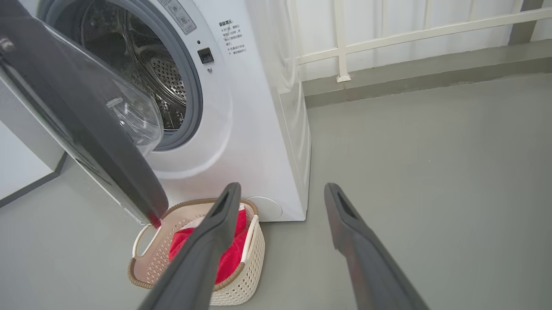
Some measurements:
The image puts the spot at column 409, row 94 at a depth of 1.04 metres.
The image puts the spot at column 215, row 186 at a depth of 0.55 metres.
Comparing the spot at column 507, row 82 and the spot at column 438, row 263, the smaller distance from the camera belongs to the spot at column 438, row 263.
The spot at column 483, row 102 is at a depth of 0.83 metres.
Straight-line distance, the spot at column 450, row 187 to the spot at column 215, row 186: 0.64 metres.
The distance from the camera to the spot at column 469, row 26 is 1.00 metres.
